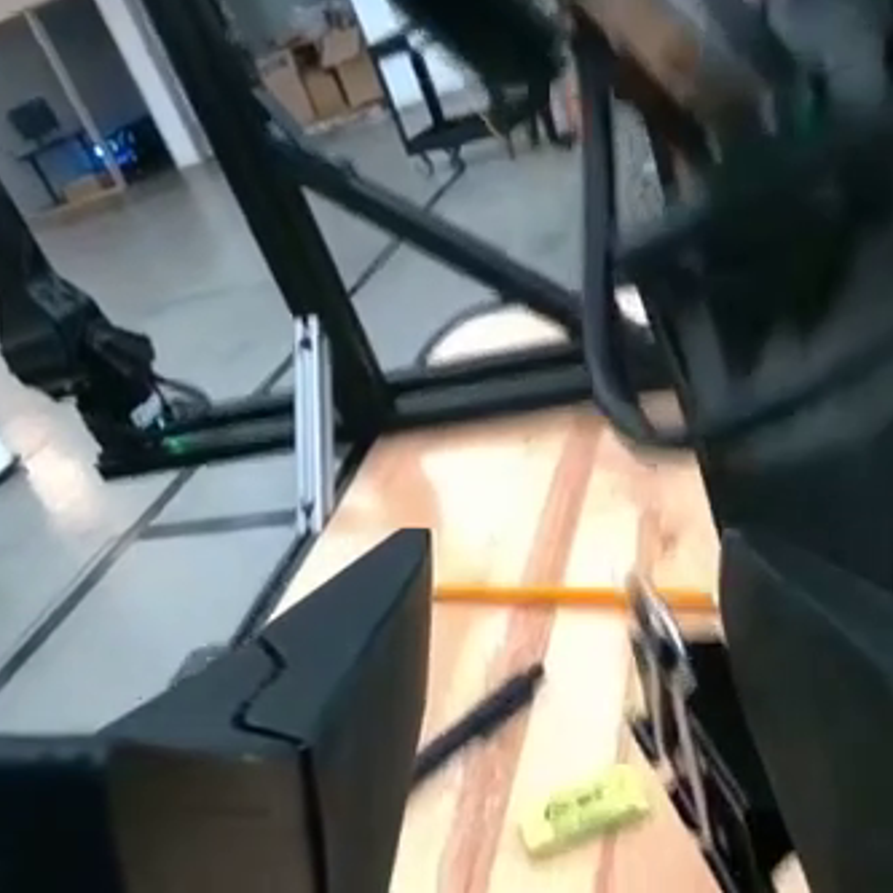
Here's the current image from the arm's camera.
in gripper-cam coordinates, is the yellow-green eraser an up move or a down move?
Down, in its own frame.
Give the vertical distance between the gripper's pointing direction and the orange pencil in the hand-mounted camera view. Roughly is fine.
It's 19 cm down.
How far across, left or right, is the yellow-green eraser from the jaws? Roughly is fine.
From here, 3 cm right.
